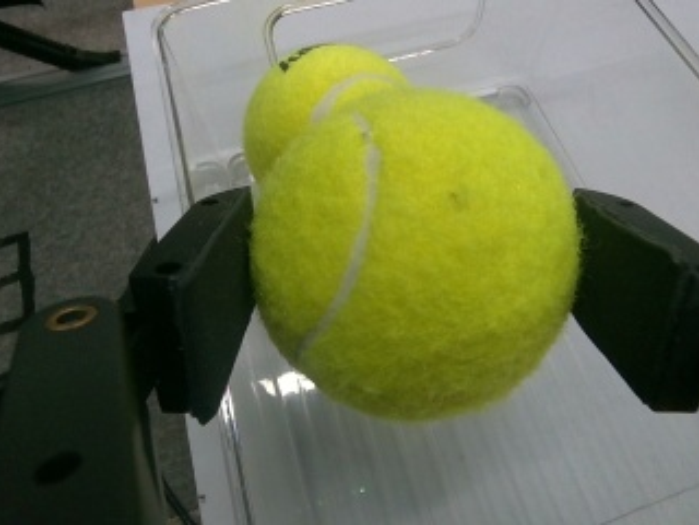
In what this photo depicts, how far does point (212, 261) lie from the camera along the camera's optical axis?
8.2cm

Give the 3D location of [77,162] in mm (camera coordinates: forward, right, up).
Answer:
(1055, -583, 214)

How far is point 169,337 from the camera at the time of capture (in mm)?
76

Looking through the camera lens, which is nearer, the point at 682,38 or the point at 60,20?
the point at 682,38

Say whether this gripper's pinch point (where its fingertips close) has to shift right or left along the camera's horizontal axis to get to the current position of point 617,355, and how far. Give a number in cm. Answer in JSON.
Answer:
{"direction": "right", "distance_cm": 3.9}

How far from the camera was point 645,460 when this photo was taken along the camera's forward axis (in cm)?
16.0

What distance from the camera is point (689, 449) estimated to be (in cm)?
16.1

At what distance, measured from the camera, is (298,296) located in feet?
0.236

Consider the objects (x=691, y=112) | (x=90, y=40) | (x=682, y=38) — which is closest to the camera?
(x=691, y=112)

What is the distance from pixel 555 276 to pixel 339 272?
32 millimetres

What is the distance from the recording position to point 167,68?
5.99 inches

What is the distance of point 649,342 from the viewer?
0.077 meters

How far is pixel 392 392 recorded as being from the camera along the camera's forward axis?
7.1 cm

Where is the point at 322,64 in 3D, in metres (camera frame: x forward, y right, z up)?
(0.153, -0.009, 0.064)

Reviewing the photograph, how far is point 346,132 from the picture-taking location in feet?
0.230

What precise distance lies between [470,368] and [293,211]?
3.5 centimetres

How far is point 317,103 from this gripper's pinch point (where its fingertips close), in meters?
0.065

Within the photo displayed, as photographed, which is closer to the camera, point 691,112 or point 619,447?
point 619,447

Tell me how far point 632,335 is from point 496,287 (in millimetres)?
37

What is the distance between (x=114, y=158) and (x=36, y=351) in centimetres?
111.8

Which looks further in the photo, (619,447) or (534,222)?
(619,447)

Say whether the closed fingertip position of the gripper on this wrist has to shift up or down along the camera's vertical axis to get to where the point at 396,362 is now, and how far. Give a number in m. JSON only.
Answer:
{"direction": "down", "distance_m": 0.019}

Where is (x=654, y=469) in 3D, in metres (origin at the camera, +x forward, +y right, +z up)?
(0.159, 0.107, -0.073)

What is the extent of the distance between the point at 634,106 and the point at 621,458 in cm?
16.5

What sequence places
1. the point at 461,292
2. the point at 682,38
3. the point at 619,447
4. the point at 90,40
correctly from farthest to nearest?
1. the point at 90,40
2. the point at 682,38
3. the point at 619,447
4. the point at 461,292

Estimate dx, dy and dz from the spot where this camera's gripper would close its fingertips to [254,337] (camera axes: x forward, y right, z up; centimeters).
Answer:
(7.7, -4.8, -3.3)
